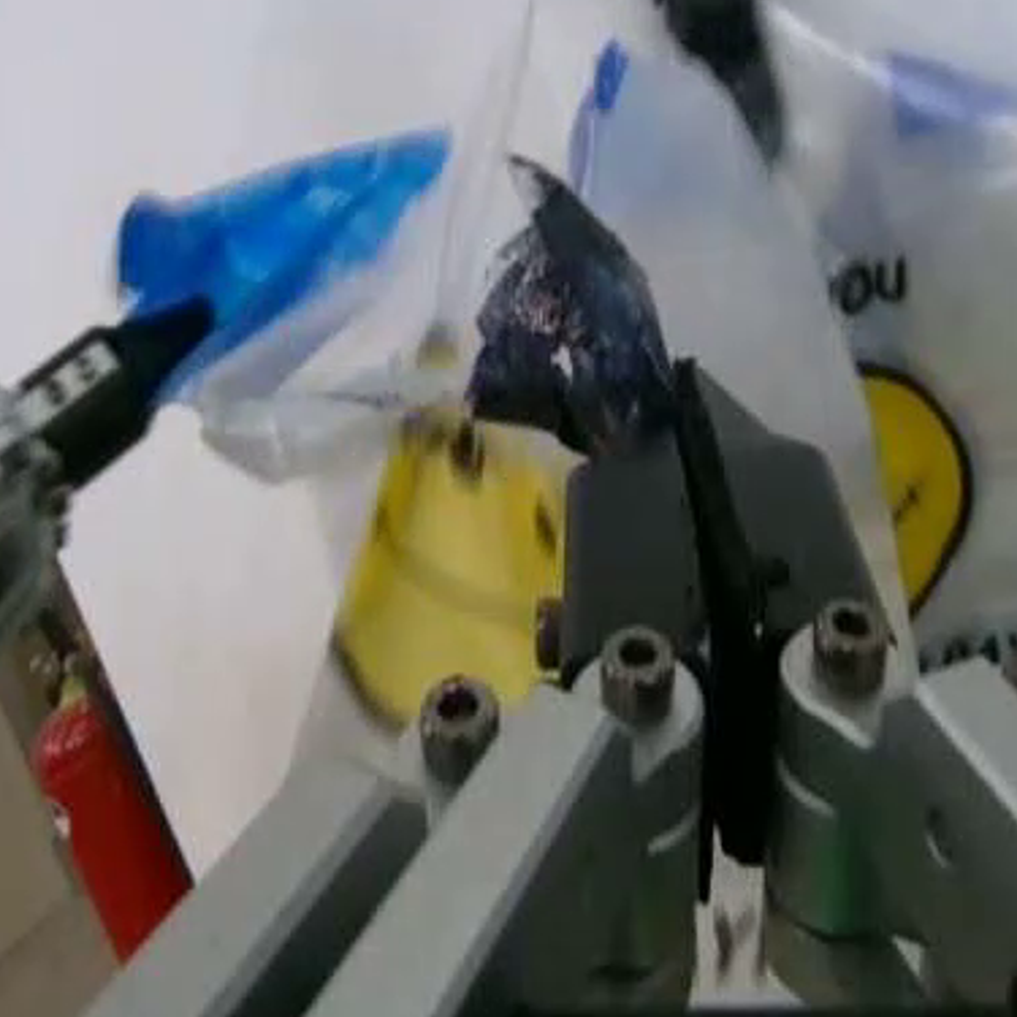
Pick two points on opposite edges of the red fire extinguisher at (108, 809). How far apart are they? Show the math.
True size: about 9.9 cm
Edges: (59, 833), (145, 793)
Size in the image = sqrt((145 - 59)^2 + (833 - 793)^2) = 95 px
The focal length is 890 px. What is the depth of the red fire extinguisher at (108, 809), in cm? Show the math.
Distance = focal length * true size / size in the image = 890 * 9.9 / 95 = 92.7 cm
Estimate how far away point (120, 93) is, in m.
0.674
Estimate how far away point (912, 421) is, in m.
0.453
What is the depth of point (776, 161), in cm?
45.2
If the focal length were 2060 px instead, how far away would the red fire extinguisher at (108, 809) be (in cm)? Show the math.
Distance = focal length * true size / size in the image = 2060 * 9.9 / 95 = 214.7 cm
